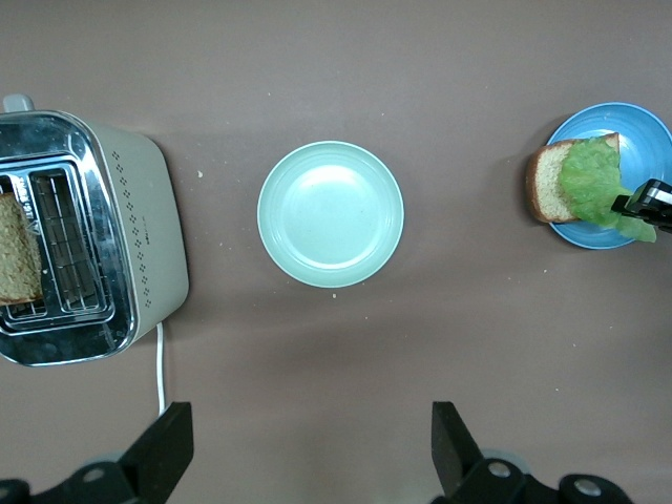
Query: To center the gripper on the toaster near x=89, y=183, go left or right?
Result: left
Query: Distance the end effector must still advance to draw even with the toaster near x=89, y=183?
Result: 22.9 centimeters
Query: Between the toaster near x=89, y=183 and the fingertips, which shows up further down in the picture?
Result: the fingertips
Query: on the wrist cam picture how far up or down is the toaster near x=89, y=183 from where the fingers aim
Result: 11.2 centimeters up
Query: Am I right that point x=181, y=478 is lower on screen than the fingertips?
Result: yes
